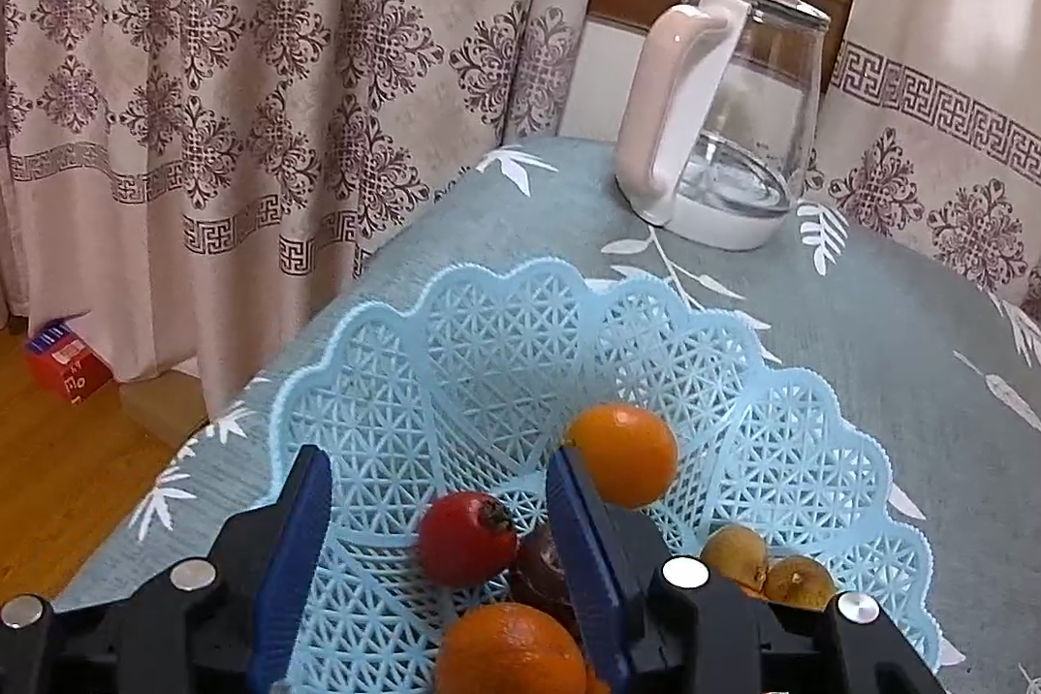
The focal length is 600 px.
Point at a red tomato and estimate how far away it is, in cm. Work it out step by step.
Position in the image: (469, 541)
Endpoints: (418, 539), (517, 539)
Apparent size = 517 - 418 = 99 px
Physical size ≈ 2.9 cm
Depth = focal length × physical size / apparent size = 600 × 2.9 / 99 = 17.6 cm
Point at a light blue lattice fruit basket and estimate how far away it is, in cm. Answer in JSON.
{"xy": [458, 393], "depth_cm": 20.7}
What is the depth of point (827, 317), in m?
0.334
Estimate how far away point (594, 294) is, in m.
0.226
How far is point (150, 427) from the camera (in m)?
1.061
